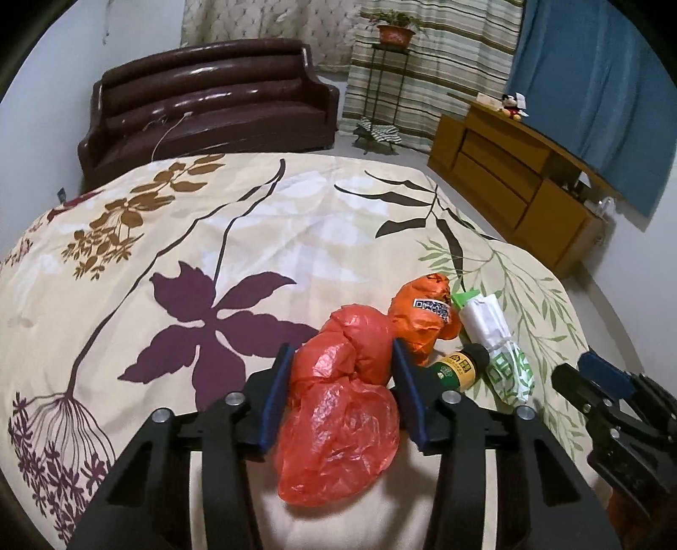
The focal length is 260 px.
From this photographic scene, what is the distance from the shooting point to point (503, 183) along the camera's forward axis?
4.116ft

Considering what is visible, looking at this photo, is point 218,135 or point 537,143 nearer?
point 537,143

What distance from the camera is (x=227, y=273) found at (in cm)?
17.0

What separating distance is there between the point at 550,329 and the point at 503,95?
182.9 cm

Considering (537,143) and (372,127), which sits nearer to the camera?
(537,143)

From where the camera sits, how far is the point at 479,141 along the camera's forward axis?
1330 mm

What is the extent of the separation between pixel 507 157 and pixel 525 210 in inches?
13.19

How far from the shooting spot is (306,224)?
20.7 centimetres

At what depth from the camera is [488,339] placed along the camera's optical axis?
0.14m

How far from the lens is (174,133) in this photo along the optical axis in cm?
116.8

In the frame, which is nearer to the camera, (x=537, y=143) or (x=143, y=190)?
(x=143, y=190)

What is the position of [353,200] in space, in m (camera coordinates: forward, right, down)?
(0.277, 0.012, -0.093)

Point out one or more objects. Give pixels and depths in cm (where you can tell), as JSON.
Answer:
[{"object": "yellow-green label", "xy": [459, 366], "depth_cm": 12.3}, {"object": "crumpled red plastic bag", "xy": [345, 398], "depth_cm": 8.9}, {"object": "QR label", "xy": [441, 310], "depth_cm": 13.0}, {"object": "white-green packet", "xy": [499, 343], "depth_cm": 13.3}, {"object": "plant stand", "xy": [390, 48]}, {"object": "wooden cabinet", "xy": [521, 182], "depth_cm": 112.5}]

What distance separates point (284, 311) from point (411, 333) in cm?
7.7

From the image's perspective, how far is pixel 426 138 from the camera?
202.0 cm

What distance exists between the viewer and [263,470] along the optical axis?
9.5cm

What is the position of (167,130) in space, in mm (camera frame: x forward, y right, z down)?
(1171, -1131, -991)

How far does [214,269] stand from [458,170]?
1.88 m
